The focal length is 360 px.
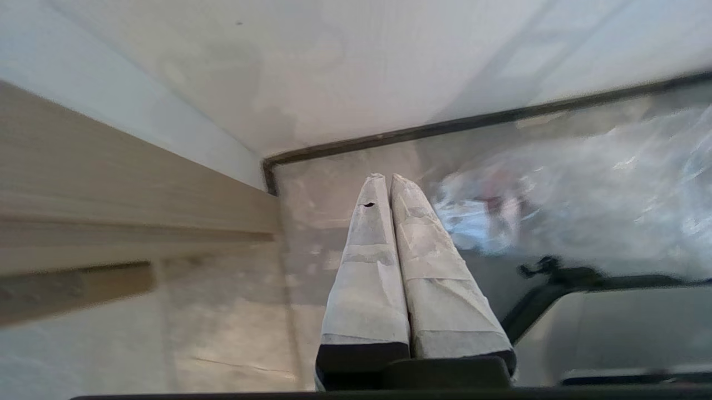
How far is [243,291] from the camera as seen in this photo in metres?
0.700

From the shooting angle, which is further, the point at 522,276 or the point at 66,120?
the point at 522,276

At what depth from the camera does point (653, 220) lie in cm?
47.8

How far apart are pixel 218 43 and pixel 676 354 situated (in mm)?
589

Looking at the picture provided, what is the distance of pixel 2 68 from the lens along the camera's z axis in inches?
7.66

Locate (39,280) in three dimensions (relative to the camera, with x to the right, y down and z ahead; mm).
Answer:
(-422, 97, 475)

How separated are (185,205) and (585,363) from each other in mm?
475

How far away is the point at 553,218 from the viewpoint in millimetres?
557

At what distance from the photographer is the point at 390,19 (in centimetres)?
33.3

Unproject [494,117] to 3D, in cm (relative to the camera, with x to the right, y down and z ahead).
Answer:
(26.5, -17.4, 70.3)

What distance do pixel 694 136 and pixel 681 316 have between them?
246mm

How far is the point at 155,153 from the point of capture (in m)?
0.315

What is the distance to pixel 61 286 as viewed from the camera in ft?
1.661

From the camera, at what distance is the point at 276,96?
1.462ft

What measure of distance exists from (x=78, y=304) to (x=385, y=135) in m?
0.573

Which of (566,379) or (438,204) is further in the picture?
(438,204)

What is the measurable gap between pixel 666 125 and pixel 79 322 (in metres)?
1.079

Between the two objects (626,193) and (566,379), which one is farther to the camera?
(626,193)

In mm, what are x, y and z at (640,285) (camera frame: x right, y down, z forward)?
(346, 96, 440)

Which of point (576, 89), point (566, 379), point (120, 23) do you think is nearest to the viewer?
point (120, 23)

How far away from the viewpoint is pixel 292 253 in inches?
27.79

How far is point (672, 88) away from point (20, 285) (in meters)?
1.120

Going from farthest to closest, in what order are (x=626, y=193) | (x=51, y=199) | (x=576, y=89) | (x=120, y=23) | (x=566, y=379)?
(x=576, y=89) > (x=626, y=193) > (x=566, y=379) > (x=120, y=23) > (x=51, y=199)
